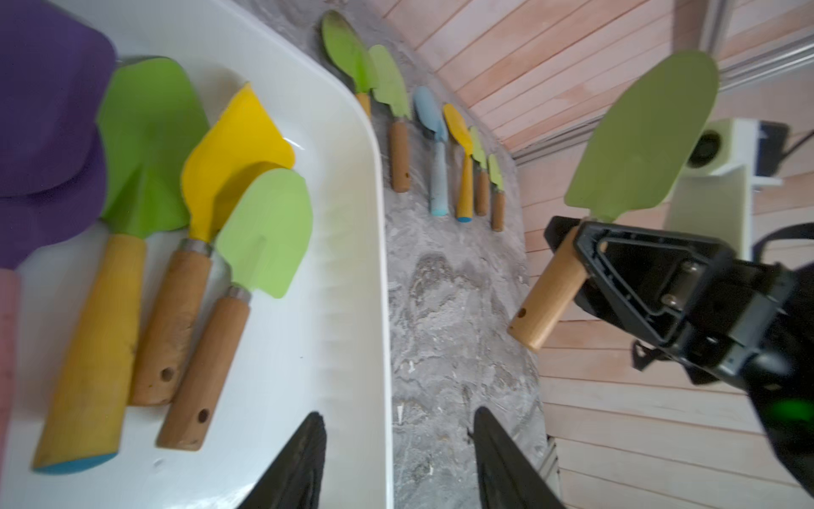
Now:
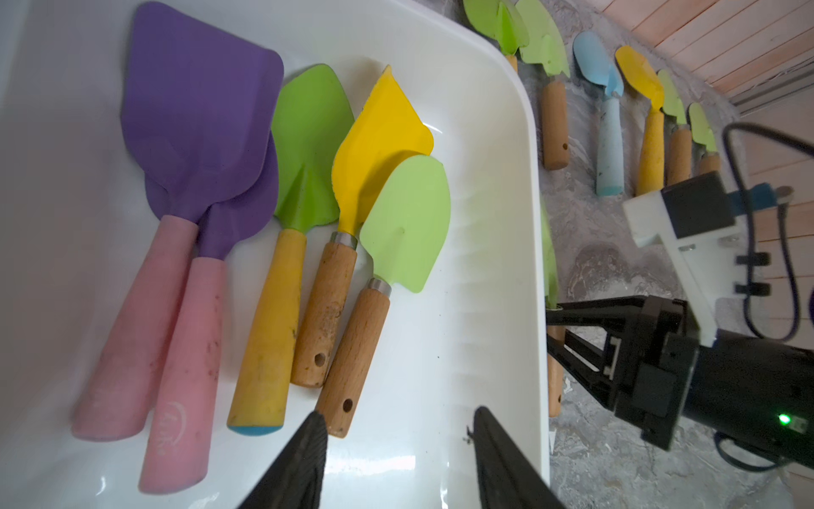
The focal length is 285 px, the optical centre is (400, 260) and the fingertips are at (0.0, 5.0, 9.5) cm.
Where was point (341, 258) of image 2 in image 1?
[193, 266]
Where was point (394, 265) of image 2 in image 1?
[255, 272]
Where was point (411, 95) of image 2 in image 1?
[272, 112]
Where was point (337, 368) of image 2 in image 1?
[190, 380]
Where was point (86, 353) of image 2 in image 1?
out of view
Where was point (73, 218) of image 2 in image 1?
out of view
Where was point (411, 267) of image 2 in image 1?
[273, 274]
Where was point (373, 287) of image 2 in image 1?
[231, 295]
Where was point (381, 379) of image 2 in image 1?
[241, 384]
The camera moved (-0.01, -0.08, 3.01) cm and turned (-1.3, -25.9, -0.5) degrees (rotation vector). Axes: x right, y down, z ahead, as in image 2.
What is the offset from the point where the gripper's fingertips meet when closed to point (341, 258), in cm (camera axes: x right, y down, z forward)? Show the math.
In image 1: (193, 266)
Lens distortion: small
With the camera's turn undone = (193, 266) rotated by (1.3, 25.9, 0.5) degrees = (349, 258)
Shift in x = 349 − 341 = 8 px, too small to triangulate
Estimated depth ≈ 17.4 cm
Right of the camera = (x − centre x) × depth ÷ focal length = (341 − 400) × 17.4 ÷ 285 = -3.6 cm
Down from the camera = (y − centre y) × depth ÷ focal length = (258 − 260) × 17.4 ÷ 285 = -0.1 cm
Offset = (right, down, depth) − fingertips = (-3.6, -0.1, 17.4) − (0.0, 5.0, 9.5) = (-3.6, -5.1, 7.9) cm
Would the fingertips close on that exact spot? no
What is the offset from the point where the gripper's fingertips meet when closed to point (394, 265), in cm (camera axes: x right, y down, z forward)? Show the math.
In image 1: (255, 272)
Lens distortion: small
With the camera's turn undone = (255, 272) rotated by (1.3, 25.9, 0.5) degrees = (395, 264)
Shift in x = 395 − 394 = 1 px, too small to triangulate
Estimated depth ≈ 19.2 cm
Right of the camera = (x − centre x) × depth ÷ focal length = (394 − 400) × 19.2 ÷ 285 = -0.4 cm
Down from the camera = (y − centre y) × depth ÷ focal length = (265 − 260) × 19.2 ÷ 285 = 0.3 cm
Offset = (right, down, depth) − fingertips = (-0.4, 0.3, 19.2) − (0.0, 5.0, 9.5) = (-0.4, -4.7, 9.7) cm
Would the fingertips close on that exact spot? no
